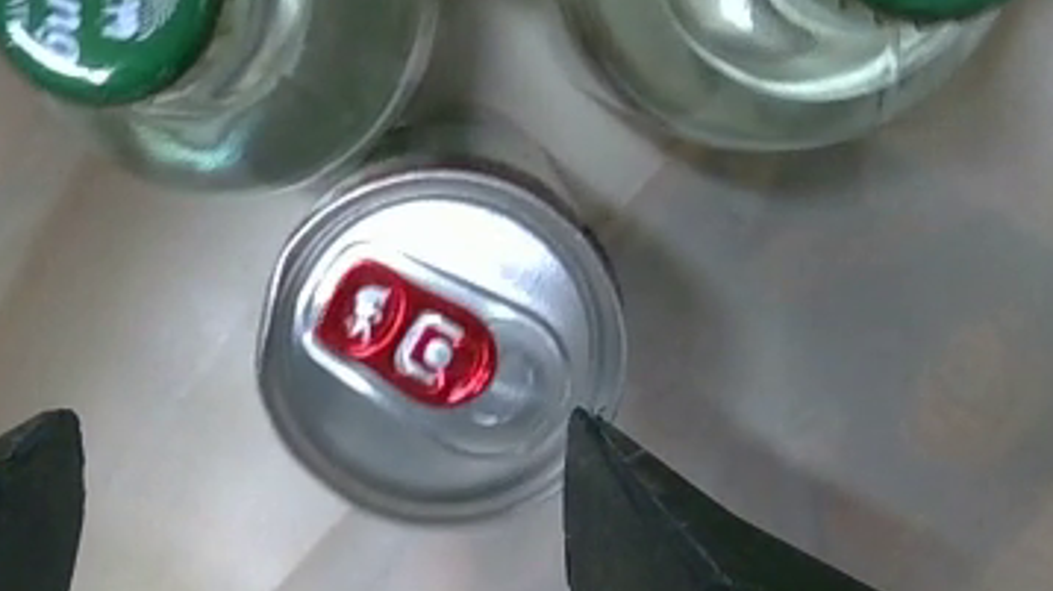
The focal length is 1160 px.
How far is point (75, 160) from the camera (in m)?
0.281
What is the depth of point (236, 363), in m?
0.303
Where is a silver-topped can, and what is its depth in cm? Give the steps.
Location: (442, 316)
Edge pixels: (312, 471), (572, 211)
Apparent size = √((572 − 312)² + (471 − 211)²) = 368 px
Physical size ≈ 5.2 cm
Depth = focal length × physical size ÷ apparent size = 1160 × 5.2 ÷ 368 = 16.4 cm
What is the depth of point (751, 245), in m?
0.226
